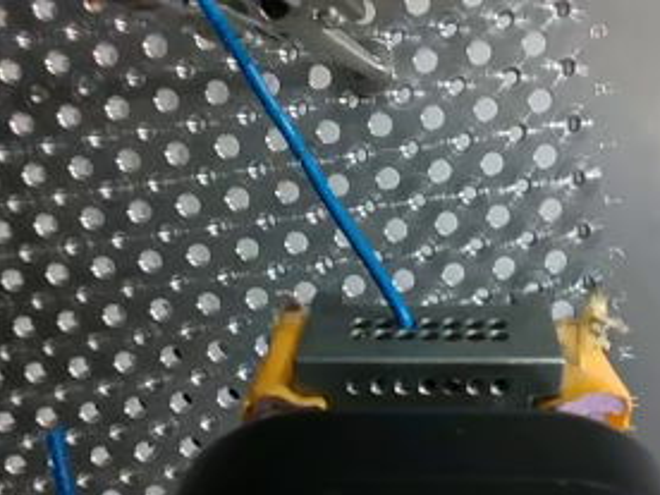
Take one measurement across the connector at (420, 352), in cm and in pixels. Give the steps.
Physical span ≈ 4.2 cm
Edge pixels: (297, 352), (560, 352)
Apparent span = 560 - 297 = 263 px
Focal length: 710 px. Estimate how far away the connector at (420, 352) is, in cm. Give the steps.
Distance = focal length · physical span / apparent span = 710 · 4.2 / 263 = 11.3 cm
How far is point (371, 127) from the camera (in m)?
0.27
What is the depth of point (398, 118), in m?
0.27
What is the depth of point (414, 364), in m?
0.11
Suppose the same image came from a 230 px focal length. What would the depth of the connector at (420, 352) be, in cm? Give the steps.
Distance = focal length · physical span / apparent span = 230 · 4.2 / 263 = 3.7 cm
